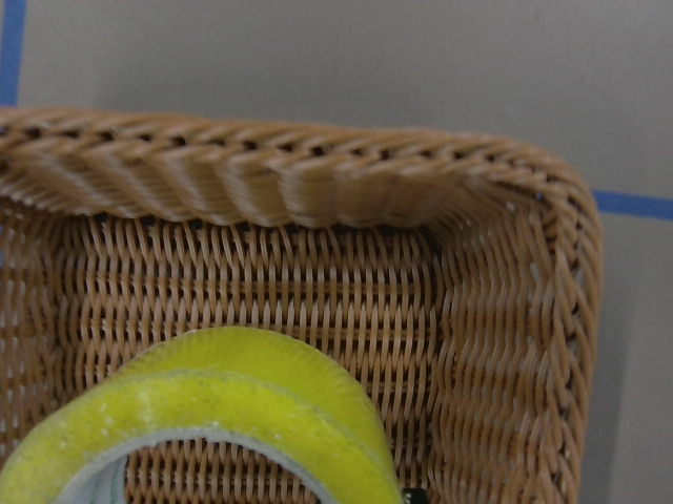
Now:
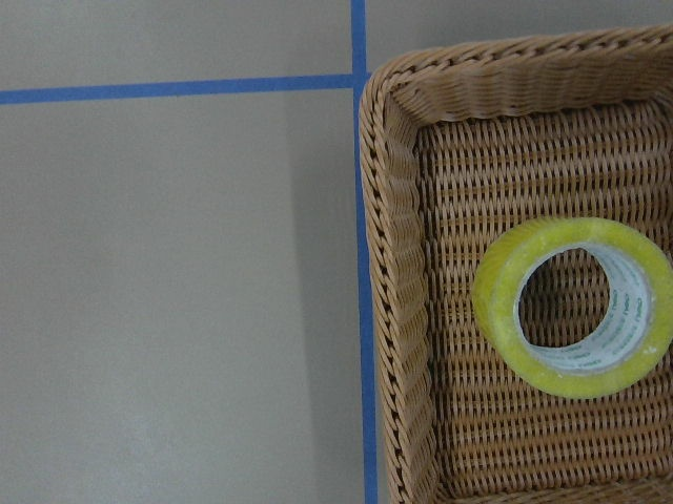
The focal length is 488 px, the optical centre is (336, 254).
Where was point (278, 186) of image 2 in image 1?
out of view
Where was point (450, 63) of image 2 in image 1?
[34, 135]
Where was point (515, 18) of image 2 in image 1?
[242, 76]
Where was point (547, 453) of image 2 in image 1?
out of view
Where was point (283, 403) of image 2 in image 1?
out of view
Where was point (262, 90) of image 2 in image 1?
out of view
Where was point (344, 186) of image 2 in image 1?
out of view
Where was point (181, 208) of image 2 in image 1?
out of view
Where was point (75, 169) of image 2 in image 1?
out of view
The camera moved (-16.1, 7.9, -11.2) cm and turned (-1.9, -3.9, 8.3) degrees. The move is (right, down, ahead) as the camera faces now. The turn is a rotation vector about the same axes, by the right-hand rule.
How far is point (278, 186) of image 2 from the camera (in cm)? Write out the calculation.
In image 1: out of view, so can't triangulate
Depth by eye ≈ 35.2 cm
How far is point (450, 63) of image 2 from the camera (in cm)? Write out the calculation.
In image 1: (34, 135)
Lens distortion: small
Corrected for the turn = (34, 135) rotated by (1.9, 3.9, -8.3) degrees = (62, 164)
Shift in x = 62 - 450 = -388 px
Pixels from centre = 62 - 336 = -274 px
Depth = (focal length · move right - pixels from centre · move ahead) / shift = (488 · (-16.1) - (-274) · (-11.2)) / (-388) = (-7856.8 - 3068.8) / (-388) = -10925.6 / (-388) = 28.2 cm
